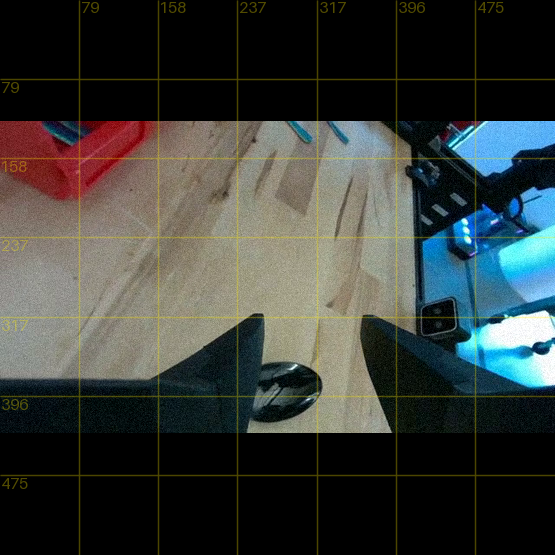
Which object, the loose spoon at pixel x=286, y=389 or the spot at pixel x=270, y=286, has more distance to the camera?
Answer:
spot at pixel x=270, y=286
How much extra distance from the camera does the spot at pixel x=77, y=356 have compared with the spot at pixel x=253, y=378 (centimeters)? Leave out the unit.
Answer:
10.1
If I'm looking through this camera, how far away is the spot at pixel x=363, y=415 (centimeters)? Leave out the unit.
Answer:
28.7
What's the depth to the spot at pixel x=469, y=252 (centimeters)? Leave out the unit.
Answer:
245.4
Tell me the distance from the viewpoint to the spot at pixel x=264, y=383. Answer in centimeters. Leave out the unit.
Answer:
21.9
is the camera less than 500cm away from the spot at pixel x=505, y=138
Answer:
Yes.
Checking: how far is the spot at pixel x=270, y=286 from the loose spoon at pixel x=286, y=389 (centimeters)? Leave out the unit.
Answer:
10.3
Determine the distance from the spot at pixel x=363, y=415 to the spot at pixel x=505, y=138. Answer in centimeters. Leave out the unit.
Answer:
309.8
